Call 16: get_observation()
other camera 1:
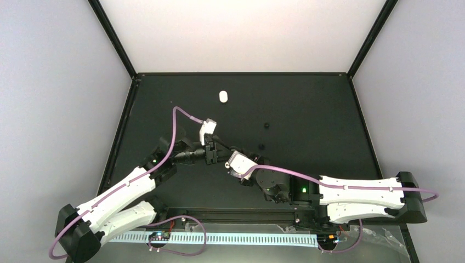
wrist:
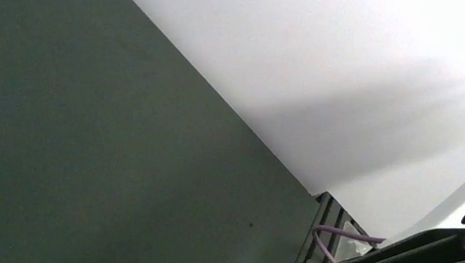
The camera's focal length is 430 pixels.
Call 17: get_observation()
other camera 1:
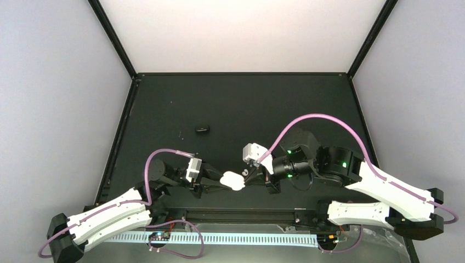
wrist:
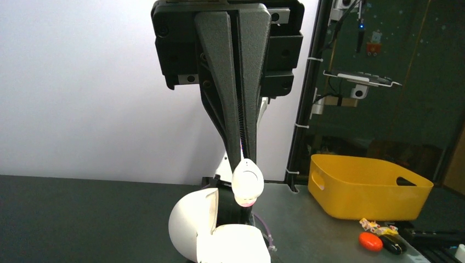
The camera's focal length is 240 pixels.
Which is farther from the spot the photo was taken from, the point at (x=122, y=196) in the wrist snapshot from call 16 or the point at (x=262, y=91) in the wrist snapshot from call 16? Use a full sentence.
Between the point at (x=122, y=196) in the wrist snapshot from call 16 and the point at (x=262, y=91) in the wrist snapshot from call 16, the greater distance from the camera belongs to the point at (x=262, y=91) in the wrist snapshot from call 16.

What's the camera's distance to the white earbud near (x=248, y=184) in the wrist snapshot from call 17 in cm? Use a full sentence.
The range from the camera to the white earbud near (x=248, y=184) in the wrist snapshot from call 17 is 11.3 centimeters.

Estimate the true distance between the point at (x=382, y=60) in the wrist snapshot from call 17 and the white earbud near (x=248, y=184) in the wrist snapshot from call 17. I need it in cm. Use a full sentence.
Taking depth into account, the point at (x=382, y=60) in the wrist snapshot from call 17 and the white earbud near (x=248, y=184) in the wrist snapshot from call 17 are 317.2 centimeters apart.

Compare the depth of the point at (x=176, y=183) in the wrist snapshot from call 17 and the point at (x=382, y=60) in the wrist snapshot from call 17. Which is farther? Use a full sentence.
Of the point at (x=176, y=183) in the wrist snapshot from call 17 and the point at (x=382, y=60) in the wrist snapshot from call 17, the one sitting further away is the point at (x=382, y=60) in the wrist snapshot from call 17.

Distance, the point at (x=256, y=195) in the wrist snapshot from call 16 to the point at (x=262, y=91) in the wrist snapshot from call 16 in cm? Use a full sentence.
Taking depth into account, the point at (x=256, y=195) in the wrist snapshot from call 16 and the point at (x=262, y=91) in the wrist snapshot from call 16 are 21.4 centimeters apart.

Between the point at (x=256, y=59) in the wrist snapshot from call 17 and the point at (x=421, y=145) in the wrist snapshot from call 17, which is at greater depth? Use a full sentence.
Of the point at (x=256, y=59) in the wrist snapshot from call 17 and the point at (x=421, y=145) in the wrist snapshot from call 17, the one farther from the camera is the point at (x=421, y=145) in the wrist snapshot from call 17.

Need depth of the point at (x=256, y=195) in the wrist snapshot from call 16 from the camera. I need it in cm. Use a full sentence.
The z-distance from the camera to the point at (x=256, y=195) in the wrist snapshot from call 16 is 60.9 centimeters.

